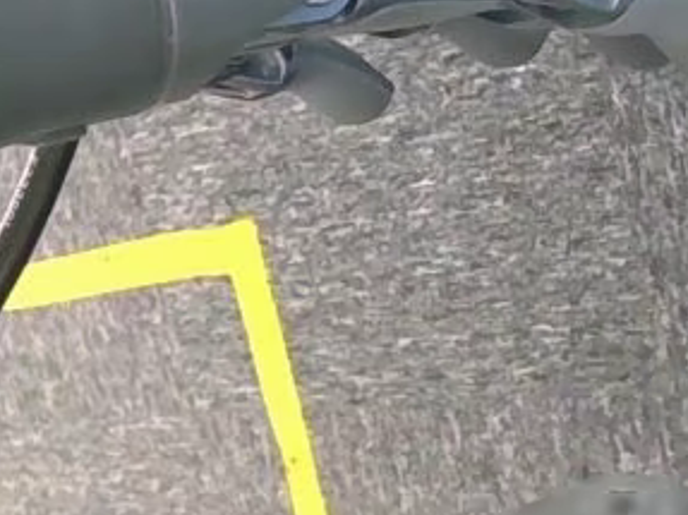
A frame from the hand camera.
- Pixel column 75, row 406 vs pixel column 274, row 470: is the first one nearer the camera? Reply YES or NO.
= NO.
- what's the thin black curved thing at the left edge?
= it looks like a black cable.
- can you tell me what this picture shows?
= a close view of a speckled grey, carpet-like surface with a bent yellow strip of tape on it, grey gripper-like parts along the top and a black cable at the left edge.
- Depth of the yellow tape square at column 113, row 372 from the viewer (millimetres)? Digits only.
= 1074
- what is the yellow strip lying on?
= it's on a mottled grey surface that looks like carpet.
